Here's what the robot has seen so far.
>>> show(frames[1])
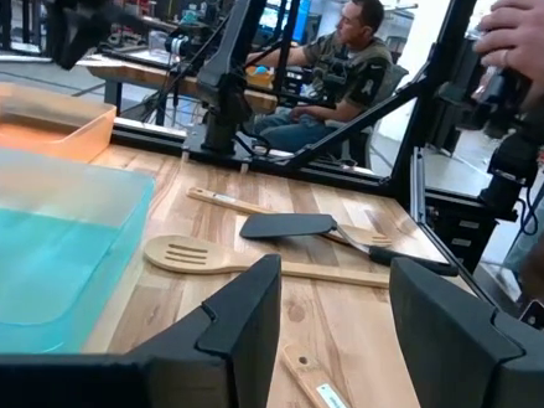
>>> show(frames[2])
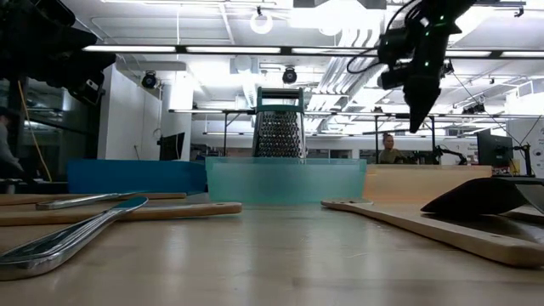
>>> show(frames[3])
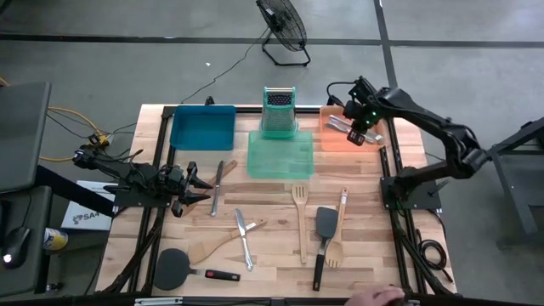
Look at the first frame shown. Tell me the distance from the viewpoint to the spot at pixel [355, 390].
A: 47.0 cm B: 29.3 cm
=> B
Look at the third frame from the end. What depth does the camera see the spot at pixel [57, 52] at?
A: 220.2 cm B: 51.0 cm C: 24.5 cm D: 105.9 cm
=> B
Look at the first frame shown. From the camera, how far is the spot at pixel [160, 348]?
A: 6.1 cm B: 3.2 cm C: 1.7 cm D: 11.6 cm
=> A
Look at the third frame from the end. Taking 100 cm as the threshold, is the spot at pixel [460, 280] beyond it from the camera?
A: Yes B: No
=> B
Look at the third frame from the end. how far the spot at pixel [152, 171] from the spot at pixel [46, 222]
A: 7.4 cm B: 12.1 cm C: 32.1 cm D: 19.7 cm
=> D
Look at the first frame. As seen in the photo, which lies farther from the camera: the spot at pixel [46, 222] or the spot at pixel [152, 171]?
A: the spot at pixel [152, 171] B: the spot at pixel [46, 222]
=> A
